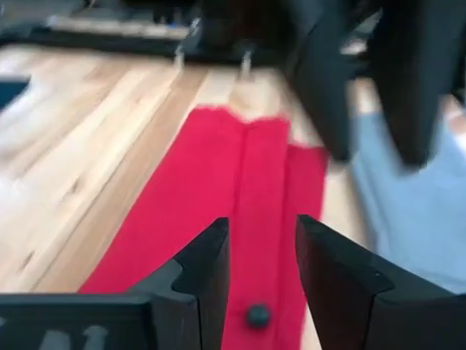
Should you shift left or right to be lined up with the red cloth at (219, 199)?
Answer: left
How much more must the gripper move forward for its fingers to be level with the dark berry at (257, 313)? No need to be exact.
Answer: 5 cm
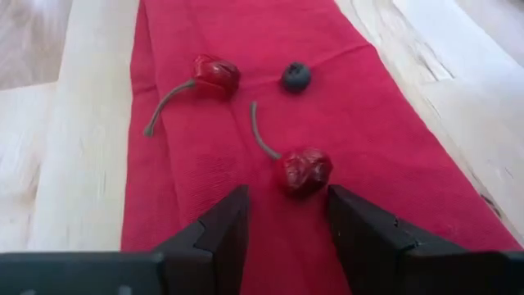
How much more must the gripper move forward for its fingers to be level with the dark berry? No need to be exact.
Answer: 4 cm
